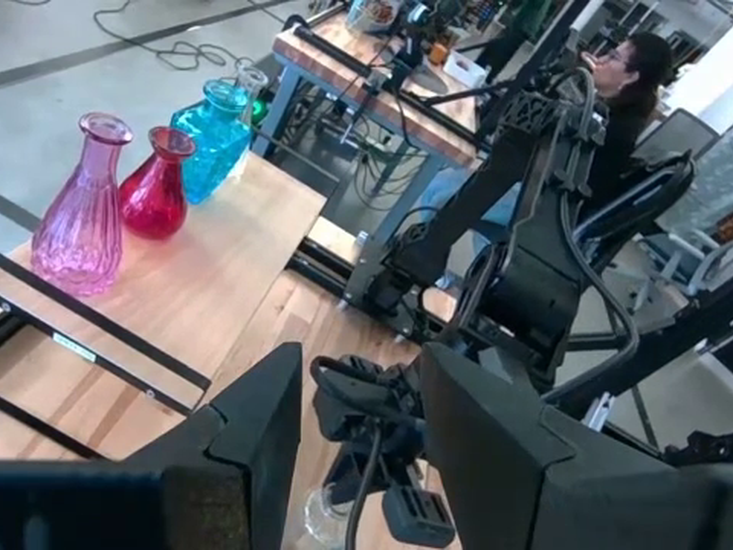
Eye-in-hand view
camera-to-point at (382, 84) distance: 170.8cm
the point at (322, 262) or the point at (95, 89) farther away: the point at (95, 89)
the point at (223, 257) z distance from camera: 51.3cm
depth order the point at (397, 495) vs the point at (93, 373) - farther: the point at (93, 373)
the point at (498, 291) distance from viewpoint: 35.6cm
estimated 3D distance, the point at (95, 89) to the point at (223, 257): 241.7cm
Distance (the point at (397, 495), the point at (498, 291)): 16.4cm
